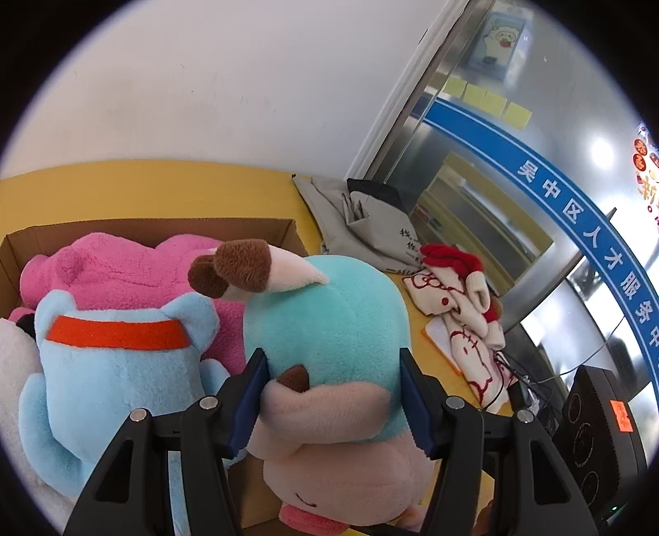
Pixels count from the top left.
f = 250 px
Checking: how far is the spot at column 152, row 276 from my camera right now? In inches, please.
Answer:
It's 6.9 inches away.
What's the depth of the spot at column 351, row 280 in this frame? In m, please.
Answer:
Around 0.110 metres.
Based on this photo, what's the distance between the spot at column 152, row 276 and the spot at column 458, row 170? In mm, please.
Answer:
~755 millimetres
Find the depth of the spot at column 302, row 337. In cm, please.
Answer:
Close to 9.9 centimetres.
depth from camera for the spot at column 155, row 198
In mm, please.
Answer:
I'd estimate 382 millimetres.
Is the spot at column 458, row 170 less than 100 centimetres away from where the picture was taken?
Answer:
Yes
